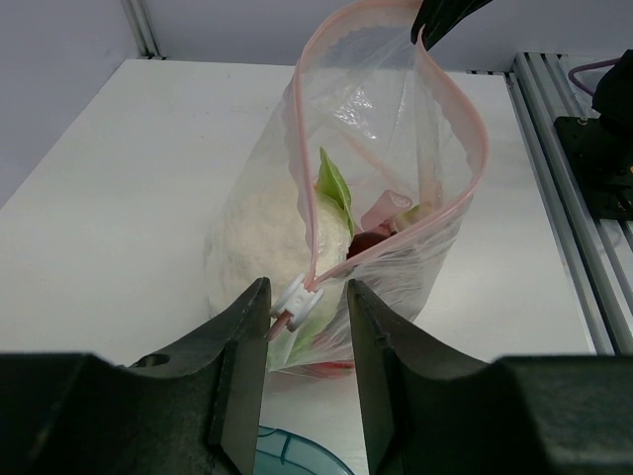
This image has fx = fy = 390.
Find the depth of the point at (574,176). (in cm) Leave out the unit. Answer: 51.0
Find the depth of the point at (224,151). (in cm) Leave out the unit. Answer: 55.9
Find the depth of the point at (17,79). (in cm) Leave out the unit. Answer: 50.9
